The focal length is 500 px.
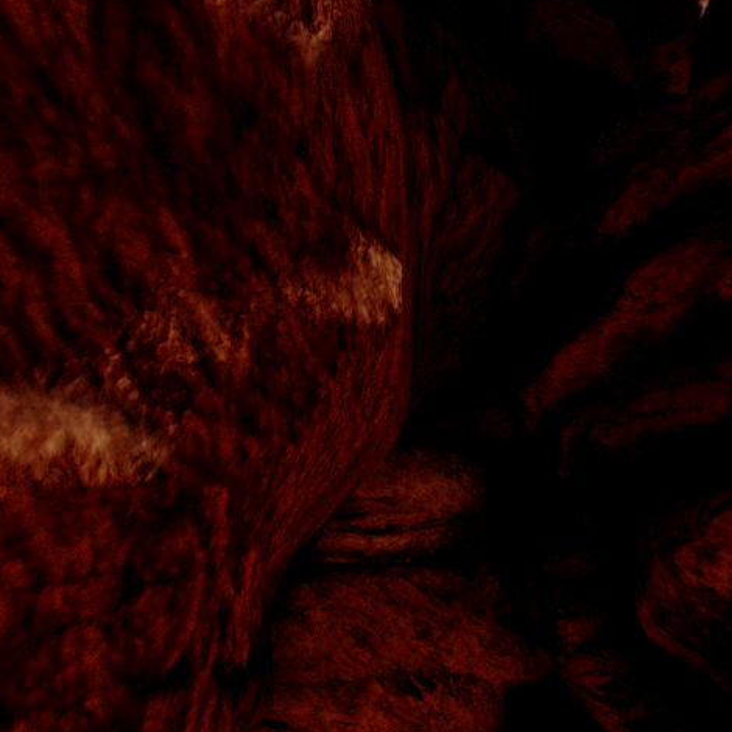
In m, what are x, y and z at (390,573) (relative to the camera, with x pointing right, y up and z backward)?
(0.35, -3.24, -7.83)

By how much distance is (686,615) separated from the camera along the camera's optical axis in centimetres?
485

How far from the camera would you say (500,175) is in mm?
5669

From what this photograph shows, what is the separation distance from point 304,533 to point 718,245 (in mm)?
4829

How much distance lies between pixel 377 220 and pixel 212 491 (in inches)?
82.4

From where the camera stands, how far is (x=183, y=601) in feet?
7.20

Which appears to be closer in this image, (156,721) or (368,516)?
(156,721)

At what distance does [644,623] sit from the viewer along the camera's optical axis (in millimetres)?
5791

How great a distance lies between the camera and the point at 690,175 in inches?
210

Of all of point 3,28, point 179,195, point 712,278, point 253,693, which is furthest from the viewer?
point 253,693

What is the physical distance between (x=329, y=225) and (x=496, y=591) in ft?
23.6

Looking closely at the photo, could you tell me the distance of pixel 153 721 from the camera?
2206mm

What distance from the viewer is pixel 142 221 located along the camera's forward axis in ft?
6.05

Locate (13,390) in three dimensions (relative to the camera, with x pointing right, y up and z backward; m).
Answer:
(-1.06, -0.07, -1.43)

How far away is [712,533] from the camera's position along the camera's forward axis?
440 centimetres

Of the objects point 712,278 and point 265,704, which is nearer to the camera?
point 712,278

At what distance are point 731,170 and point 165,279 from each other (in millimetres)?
5786

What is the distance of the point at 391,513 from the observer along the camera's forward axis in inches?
312

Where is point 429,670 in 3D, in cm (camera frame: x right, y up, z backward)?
(90, -448, -744)

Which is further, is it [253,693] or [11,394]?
[253,693]

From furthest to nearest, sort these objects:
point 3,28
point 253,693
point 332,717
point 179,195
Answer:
point 332,717 > point 253,693 > point 179,195 > point 3,28

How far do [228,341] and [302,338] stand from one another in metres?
0.50

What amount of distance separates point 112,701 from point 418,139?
4403 mm
